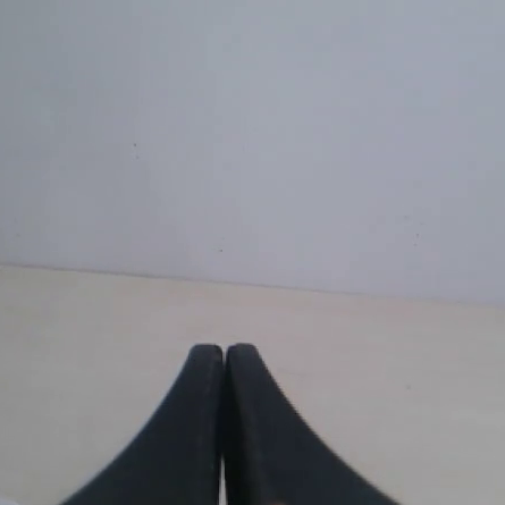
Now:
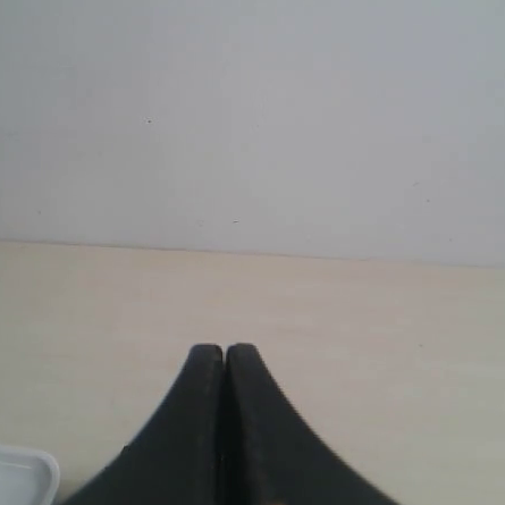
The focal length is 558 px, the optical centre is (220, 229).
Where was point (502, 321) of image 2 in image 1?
[490, 363]
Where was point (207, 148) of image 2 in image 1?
[193, 176]
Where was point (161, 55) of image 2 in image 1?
[149, 81]
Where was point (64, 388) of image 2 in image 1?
[36, 428]
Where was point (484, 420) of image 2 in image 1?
[472, 471]
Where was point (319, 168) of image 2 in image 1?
[307, 200]
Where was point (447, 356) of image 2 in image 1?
[435, 400]
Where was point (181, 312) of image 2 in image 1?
[162, 346]
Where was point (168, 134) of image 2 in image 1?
[154, 161]
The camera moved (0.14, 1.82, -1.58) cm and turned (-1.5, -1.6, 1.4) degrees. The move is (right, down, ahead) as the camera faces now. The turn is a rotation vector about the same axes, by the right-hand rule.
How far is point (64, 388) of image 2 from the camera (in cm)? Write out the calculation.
Match in image 1: (36, 428)
Lens distortion: small
Without the rotation = (36, 428) rotated by (1.5, 1.6, -1.4) degrees = (59, 414)
Shift in y = 414 − 388 = 26 px
Pixels from centre = 414 − 229 = 185 px
Depth = (focal length × move down − pixels from centre × move ahead) ÷ shift = (558 × 1.82 − 185 × (-1.58)) ÷ 26 = (1015.56 − (-292.3)) ÷ 26 = 1307.86 ÷ 26 = 50.3 cm
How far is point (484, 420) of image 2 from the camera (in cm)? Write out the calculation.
Match in image 1: (472, 471)
Lens distortion: small
Without the rotation = (472, 471) rotated by (1.5, 1.6, -1.4) degrees = (494, 450)
Shift in y = 450 − 420 = 30 px
Pixels from centre = 450 − 229 = 221 px
Depth = (focal length × move down − pixels from centre × move ahead) ÷ shift = (558 × 1.82 − 221 × (-1.58)) ÷ 30 = (1015.56 − (-349.18)) ÷ 30 = 1364.74 ÷ 30 = 45.5 cm
